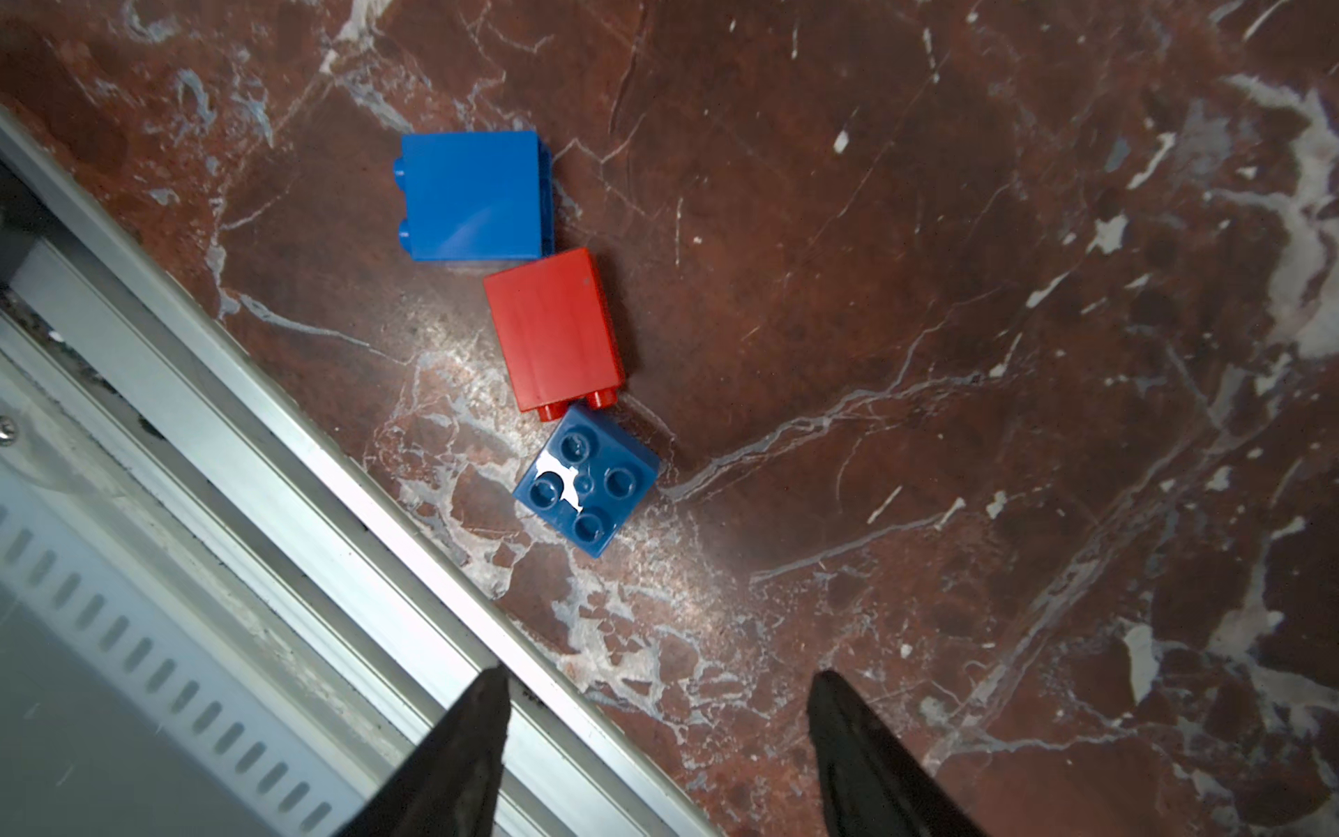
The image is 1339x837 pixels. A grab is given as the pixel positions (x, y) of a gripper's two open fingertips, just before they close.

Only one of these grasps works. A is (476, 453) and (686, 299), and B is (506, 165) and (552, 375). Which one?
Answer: A

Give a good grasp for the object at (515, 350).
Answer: [[482, 373], [647, 291]]

